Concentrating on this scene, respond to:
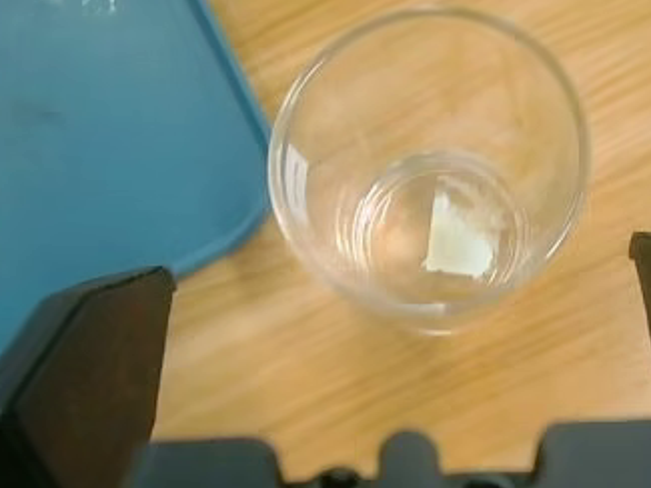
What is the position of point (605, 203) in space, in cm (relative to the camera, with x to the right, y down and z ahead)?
(9.8, -1.5, 20.1)

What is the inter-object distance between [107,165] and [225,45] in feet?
0.21

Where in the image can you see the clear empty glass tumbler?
[429, 169]

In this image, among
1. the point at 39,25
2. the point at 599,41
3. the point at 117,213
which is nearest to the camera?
the point at 599,41

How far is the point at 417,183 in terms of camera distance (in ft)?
0.71

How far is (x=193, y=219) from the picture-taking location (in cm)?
22.9

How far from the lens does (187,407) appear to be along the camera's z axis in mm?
219

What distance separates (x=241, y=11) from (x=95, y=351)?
0.626 feet

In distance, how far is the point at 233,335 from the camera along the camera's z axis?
22.1 cm

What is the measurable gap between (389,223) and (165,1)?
127mm

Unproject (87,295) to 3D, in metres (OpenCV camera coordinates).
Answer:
(-0.036, 0.008, 0.096)

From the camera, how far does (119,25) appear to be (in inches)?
10.11

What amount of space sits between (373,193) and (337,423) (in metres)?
0.08

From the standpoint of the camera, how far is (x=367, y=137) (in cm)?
21.8

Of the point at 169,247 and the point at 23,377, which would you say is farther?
the point at 169,247

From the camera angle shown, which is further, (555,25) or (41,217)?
(41,217)

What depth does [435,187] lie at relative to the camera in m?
0.22

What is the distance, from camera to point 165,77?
0.25 m
